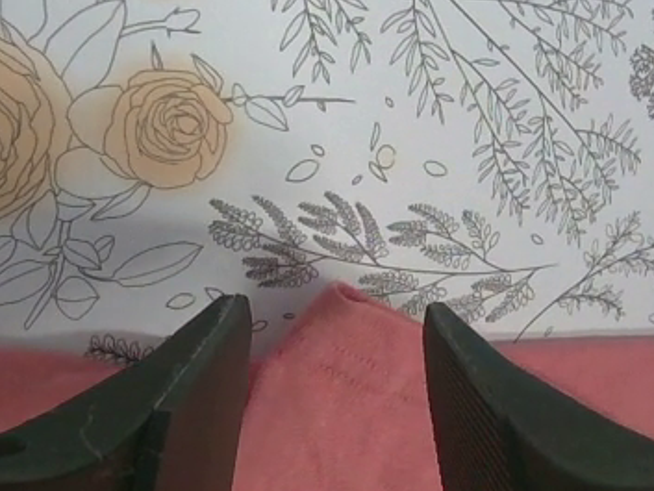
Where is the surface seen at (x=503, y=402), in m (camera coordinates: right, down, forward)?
(0.022, 0.019, 0.089)

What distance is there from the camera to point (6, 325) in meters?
0.15

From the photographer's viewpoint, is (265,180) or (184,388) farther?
(265,180)

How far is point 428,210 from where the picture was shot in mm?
197

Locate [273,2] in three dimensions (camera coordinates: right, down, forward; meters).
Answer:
(-0.012, -0.054, 0.159)

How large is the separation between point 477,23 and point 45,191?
11.4 centimetres

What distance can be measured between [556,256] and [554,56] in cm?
6.2

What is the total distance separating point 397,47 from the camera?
177mm

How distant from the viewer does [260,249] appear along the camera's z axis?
0.576ft

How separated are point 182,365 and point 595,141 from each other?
0.16 meters

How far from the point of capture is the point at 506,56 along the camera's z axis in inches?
7.64

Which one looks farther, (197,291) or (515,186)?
(515,186)

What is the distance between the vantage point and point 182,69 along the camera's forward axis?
15.4 cm

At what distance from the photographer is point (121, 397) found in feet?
0.30

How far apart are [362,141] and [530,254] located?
73 mm

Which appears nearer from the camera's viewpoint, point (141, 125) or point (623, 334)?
point (141, 125)

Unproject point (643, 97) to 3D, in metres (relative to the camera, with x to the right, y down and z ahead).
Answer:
(0.100, -0.047, 0.225)

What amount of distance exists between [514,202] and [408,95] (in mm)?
51

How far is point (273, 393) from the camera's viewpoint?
0.18m

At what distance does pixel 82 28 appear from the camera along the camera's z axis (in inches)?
5.61

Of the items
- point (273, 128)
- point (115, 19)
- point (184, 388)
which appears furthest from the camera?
point (273, 128)

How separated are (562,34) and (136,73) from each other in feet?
0.39

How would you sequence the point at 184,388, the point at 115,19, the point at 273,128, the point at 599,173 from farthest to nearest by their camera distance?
1. the point at 599,173
2. the point at 273,128
3. the point at 115,19
4. the point at 184,388
